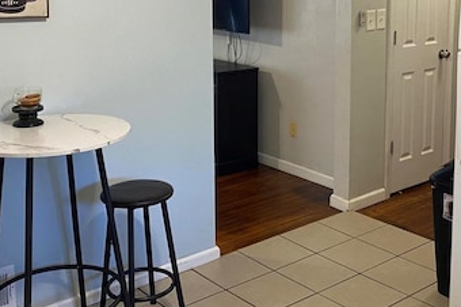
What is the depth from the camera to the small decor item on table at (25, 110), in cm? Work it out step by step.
Opposite edges: (27, 88), (27, 127)
Physical span across the view: about 15.3 cm
Apparent span = 127 - 88 = 39 px
Focal length: about 640 px
Depth = focal length * physical span / apparent span = 640 * 15.3 / 39 = 251.1 cm
